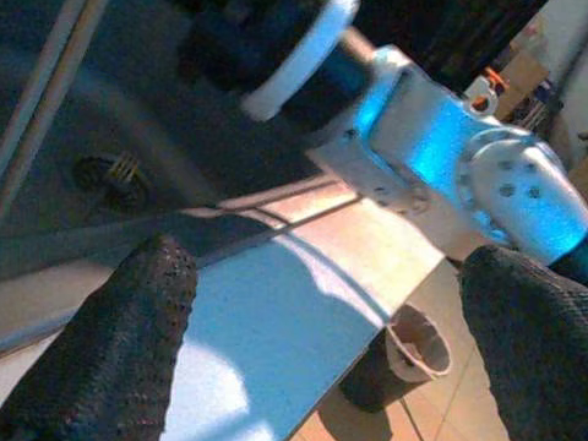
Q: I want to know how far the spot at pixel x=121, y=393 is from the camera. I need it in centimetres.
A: around 6.3 centimetres
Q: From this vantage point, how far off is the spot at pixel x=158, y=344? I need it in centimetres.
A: around 7.7 centimetres
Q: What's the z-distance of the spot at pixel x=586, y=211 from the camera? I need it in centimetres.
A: around 23.1 centimetres
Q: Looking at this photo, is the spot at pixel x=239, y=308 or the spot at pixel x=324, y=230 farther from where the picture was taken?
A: the spot at pixel x=324, y=230
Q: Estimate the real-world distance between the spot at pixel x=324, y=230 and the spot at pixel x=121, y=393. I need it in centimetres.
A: around 21.0 centimetres
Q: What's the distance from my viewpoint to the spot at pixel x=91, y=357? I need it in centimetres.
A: around 6.3 centimetres
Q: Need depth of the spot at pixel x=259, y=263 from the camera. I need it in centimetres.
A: around 22.0 centimetres
